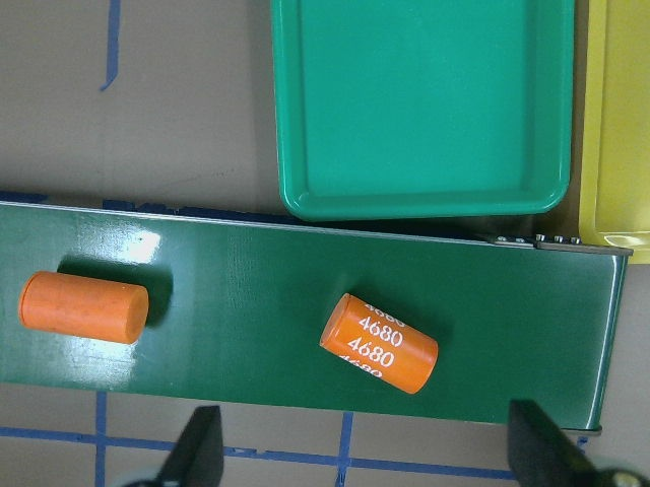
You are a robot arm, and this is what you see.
The axial distance from the jaws to the orange cylinder near (x=59, y=303) is 19.5 centimeters.
The alignment correction needed for the green tray near (x=423, y=107) in the tool frame is 7.3 centimeters right and 15.0 centimeters up.
Compared with the jaws, the orange cylinder near (x=59, y=303) is off to the left.
